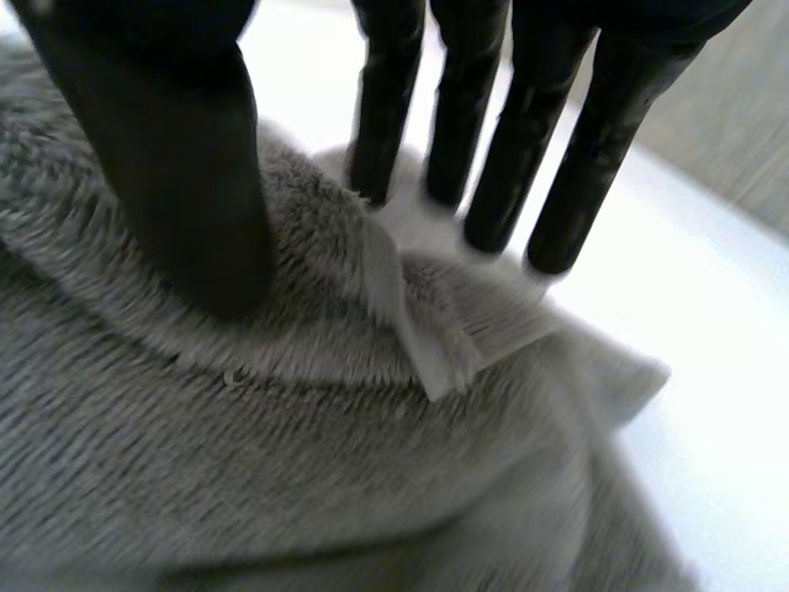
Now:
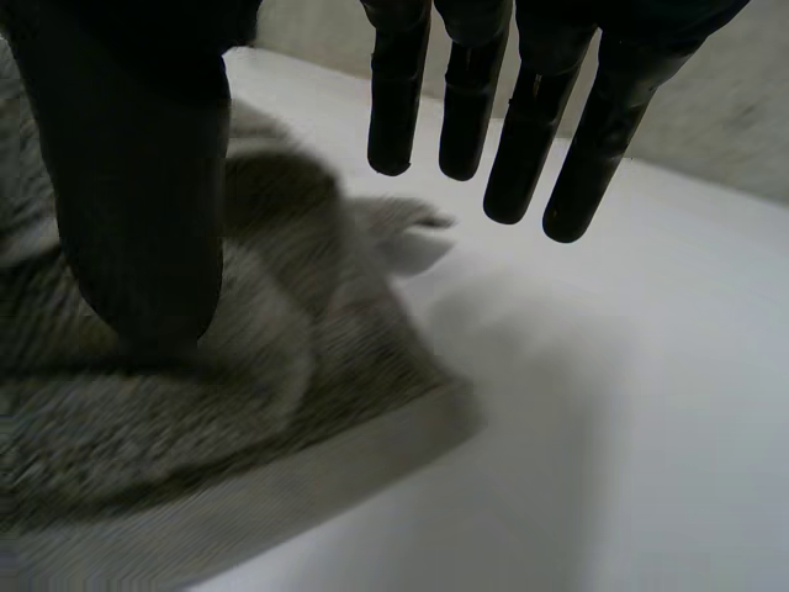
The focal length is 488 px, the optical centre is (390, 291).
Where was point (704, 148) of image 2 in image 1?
out of view
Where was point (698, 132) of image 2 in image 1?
out of view
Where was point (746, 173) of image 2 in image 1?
out of view
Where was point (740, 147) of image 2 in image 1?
out of view
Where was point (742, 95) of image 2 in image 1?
out of view
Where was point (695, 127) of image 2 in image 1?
out of view
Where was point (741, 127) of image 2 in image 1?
out of view
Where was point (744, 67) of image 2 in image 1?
out of view
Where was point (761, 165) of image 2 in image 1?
out of view
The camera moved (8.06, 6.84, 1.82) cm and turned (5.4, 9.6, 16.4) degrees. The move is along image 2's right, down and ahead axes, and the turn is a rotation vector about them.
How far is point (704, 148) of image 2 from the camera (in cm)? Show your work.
Match in image 1: out of view, so can't triangulate
Depth ≈ 53.0 cm
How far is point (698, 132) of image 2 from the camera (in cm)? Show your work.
Match in image 1: out of view, so can't triangulate
Depth ≈ 52.9 cm
